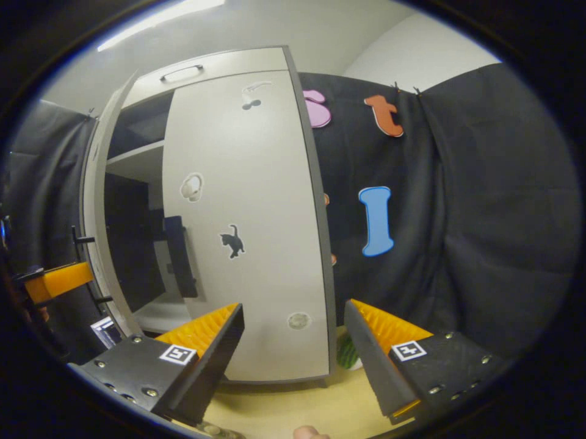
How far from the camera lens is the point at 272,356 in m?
0.27

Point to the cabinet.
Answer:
(217, 67)

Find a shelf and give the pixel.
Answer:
[138,160]

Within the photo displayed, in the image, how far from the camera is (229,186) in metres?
0.27

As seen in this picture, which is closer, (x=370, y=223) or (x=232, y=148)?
(x=232, y=148)

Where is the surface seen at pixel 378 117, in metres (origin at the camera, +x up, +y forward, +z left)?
(0.470, 0.638, -0.346)

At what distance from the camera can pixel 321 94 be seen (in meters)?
0.61

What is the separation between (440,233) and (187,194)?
87.9 centimetres

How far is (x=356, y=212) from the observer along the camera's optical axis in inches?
25.35

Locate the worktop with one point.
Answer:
[290,408]

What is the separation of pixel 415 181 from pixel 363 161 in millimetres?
242

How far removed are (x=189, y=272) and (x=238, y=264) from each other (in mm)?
74

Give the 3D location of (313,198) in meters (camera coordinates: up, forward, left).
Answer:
(0.035, 0.285, -0.030)

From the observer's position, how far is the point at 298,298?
28.0 centimetres

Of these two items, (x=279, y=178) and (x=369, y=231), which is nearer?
(x=279, y=178)

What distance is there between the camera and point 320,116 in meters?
0.60

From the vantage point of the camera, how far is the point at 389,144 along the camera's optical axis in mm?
645

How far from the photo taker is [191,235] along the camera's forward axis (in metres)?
0.26

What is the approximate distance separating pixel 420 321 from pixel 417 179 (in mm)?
764
